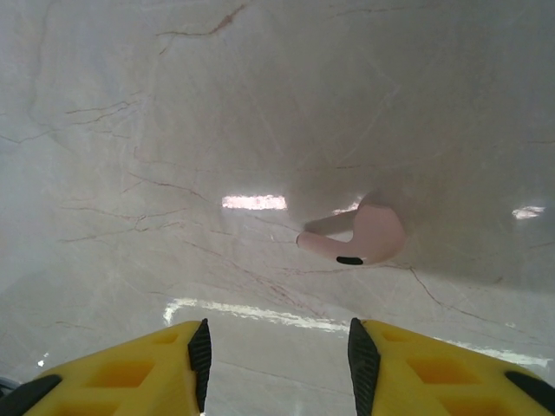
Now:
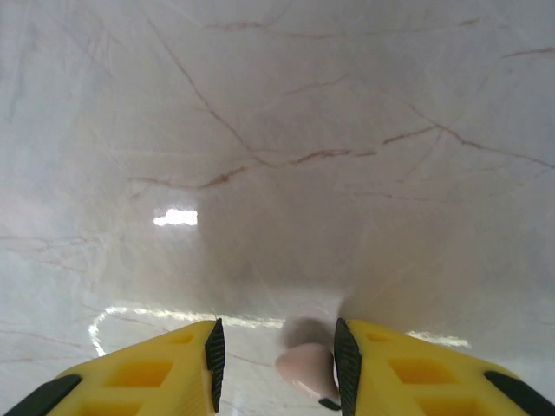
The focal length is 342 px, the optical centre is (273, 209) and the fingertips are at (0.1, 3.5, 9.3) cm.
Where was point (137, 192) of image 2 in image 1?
[163, 48]
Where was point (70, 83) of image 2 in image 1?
out of view
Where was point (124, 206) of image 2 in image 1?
[154, 64]
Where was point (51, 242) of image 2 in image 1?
[104, 111]
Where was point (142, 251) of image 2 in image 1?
[171, 108]
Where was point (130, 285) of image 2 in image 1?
[163, 146]
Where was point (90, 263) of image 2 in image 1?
[133, 127]
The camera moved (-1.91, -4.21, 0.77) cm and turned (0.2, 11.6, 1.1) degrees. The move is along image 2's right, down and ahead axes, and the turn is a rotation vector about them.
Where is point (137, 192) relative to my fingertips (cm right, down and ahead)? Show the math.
In image 1: (163, 48)
Lens distortion: small
Without the rotation = (163, 48) rotated by (-0.2, -11.6, -1.1) degrees = (77, 37)
Disparity in y = 37 - 192 = -155 px
Pixels from centre = 37 - 209 = -172 px
Depth = (focal length * move down - pixels from centre * move ahead) / disparity = (342 * (-4.21) - (-172) * 0.77) / (-155) = (-1439.82 - (-132.44)) / (-155) = -1307.38 / (-155) = 8.4 cm
Right of the camera = (x - centre x) * depth / focal length = (137 - 273) * 8.4 / 342 = -3.3 cm
Down from the camera = (y - centre y) * depth / focal length = (192 - 209) * 8.4 / 342 = -0.4 cm
From the fingertips = (right, down, depth) - fingertips = (-3.3, -0.4, 8.4) - (0.1, 3.5, 9.3) = (-3.4, -3.9, -0.9) cm
Would closing now pinch that exact spot? no
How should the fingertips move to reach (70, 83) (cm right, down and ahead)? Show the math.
In image 1: out of view, so can't triangulate
Depth: about 7.3 cm
Right of the camera = (x - centre x) * depth / focal length = (70 - 273) * 7.3 / 342 = -4.3 cm
Down from the camera = (y - centre y) * depth / focal length = (83 - 209) * 7.3 / 342 = -2.7 cm
From the fingertips = (right, down, depth) - fingertips = (-4.3, -2.7, 7.3) - (0.1, 3.5, 9.3) = (-4.4, -6.2, -2.0) cm
Would closing now pinch that exact spot? no
